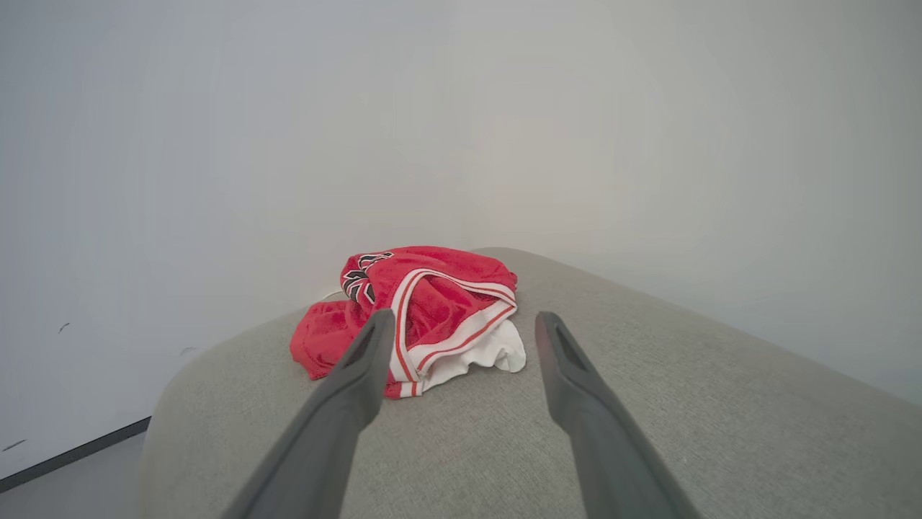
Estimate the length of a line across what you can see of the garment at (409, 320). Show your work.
Physical size ≈ 22.2 cm
Endpoints: (294, 334), (515, 309)
Apparent size = √((515 - 294)² + (334 - 309)²) = 222 px
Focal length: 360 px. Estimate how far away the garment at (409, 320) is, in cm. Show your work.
Distance from the camera = focal length · physical size / apparent size = 360 · 22.2 / 222 = 36.0 cm
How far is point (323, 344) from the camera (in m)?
0.334
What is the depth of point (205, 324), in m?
0.823
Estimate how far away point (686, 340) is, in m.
0.315
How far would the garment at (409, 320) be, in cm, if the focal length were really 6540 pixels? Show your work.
Distance from the camera = focal length · physical size / apparent size = 6540 · 22.2 / 222 = 654.0 cm
